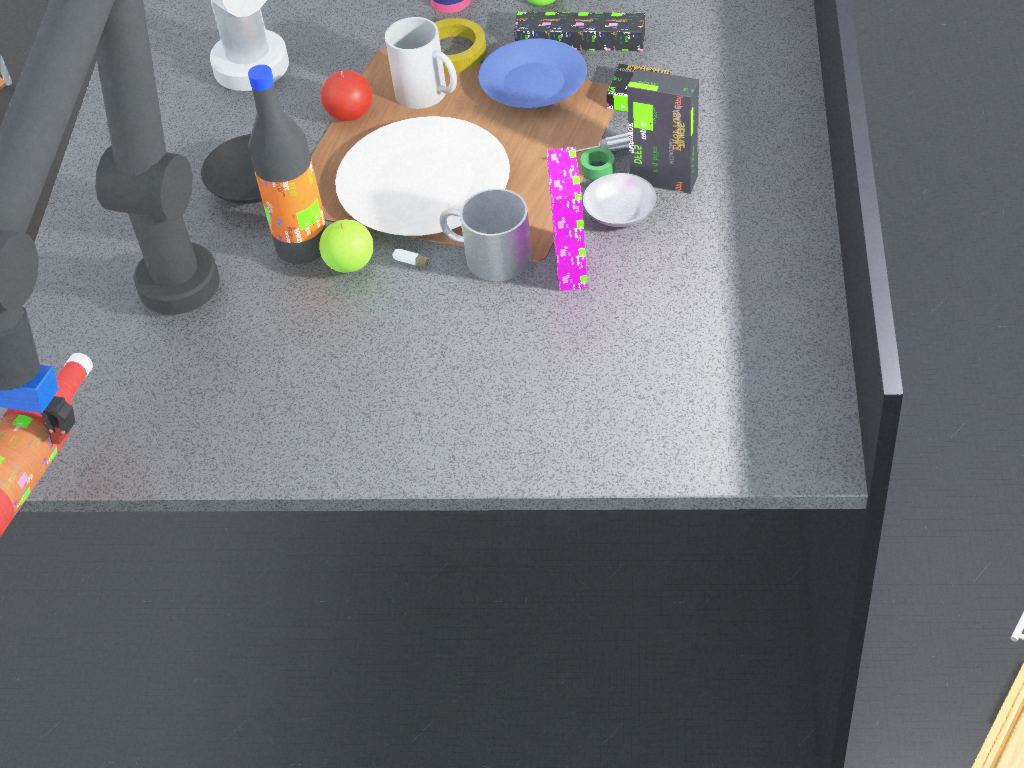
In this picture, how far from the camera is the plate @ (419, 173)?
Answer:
8 ft
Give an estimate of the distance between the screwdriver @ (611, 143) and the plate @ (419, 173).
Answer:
1 ft
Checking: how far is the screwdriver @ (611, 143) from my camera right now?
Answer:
8 ft
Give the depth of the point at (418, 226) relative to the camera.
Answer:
7 ft
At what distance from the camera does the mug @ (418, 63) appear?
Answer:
8 ft
